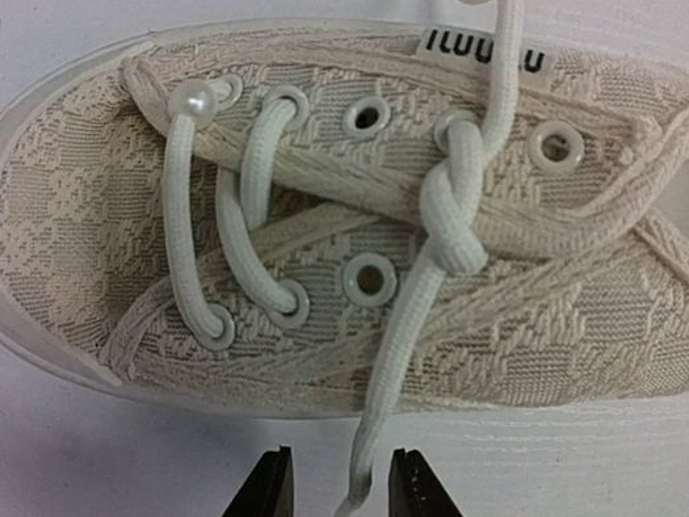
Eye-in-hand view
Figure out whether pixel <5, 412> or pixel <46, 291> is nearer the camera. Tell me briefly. Pixel <46, 291>, it seems.
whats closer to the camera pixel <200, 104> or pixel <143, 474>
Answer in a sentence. Pixel <200, 104> is nearer the lens.
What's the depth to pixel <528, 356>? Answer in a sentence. I'd estimate 65 mm.
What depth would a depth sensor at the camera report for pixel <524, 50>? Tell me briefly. Estimated at 66 mm.
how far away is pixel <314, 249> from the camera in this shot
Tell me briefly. Looks like 73 mm.
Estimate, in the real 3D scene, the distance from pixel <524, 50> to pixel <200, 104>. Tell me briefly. Estimated: 58 mm.
